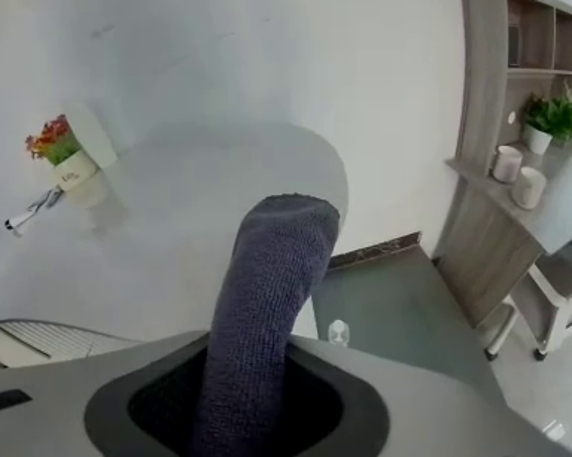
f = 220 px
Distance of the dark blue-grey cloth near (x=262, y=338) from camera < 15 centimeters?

Yes

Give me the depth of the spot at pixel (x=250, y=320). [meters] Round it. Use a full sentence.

Looking through the camera, the spot at pixel (x=250, y=320) is about 0.08 meters away.

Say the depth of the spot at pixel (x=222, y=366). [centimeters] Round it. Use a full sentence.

In camera coordinates, the spot at pixel (x=222, y=366) has a depth of 7 centimeters.

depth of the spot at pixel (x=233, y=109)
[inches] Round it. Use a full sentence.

In this image, the depth of the spot at pixel (x=233, y=109) is roughly 21 inches.

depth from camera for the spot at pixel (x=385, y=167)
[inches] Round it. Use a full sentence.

The camera is separated from the spot at pixel (x=385, y=167) by 29 inches.

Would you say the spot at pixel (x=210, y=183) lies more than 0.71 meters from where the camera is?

No

